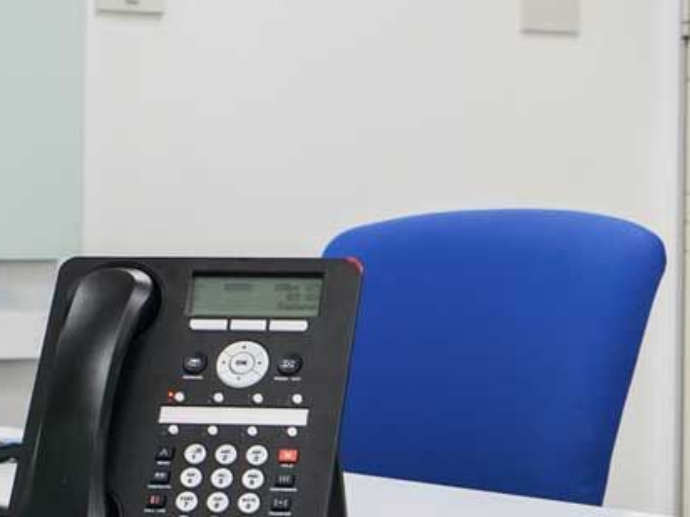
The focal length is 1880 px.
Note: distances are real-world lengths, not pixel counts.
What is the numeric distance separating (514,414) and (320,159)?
188cm

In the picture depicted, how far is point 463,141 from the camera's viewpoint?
3.82 m

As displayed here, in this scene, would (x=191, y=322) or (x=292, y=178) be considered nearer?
(x=191, y=322)

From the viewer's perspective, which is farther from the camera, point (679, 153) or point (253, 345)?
point (679, 153)

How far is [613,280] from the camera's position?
1.79 metres

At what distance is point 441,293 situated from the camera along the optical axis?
196 cm

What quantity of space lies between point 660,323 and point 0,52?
5.20 ft

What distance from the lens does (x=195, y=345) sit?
1158 mm

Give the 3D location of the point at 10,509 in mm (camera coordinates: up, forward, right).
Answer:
(-147, 1109, -196)

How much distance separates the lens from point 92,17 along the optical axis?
345 cm

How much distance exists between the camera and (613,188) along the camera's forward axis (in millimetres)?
3998

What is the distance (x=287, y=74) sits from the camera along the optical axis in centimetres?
365

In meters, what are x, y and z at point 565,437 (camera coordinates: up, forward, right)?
(-0.17, 1.79, 0.21)

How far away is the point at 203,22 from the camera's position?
140 inches

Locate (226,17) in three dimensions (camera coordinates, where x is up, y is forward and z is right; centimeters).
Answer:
(46, 358, -22)

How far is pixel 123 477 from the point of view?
3.66ft

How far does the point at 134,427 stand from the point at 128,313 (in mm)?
70

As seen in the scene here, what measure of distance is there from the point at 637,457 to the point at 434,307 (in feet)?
7.22

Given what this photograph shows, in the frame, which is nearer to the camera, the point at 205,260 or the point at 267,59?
the point at 205,260

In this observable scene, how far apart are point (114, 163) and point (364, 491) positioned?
2056 millimetres

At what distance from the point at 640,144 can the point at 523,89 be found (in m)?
0.33

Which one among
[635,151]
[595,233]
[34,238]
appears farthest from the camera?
[635,151]

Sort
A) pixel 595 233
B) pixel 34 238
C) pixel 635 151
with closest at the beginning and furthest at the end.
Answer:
pixel 595 233 < pixel 34 238 < pixel 635 151
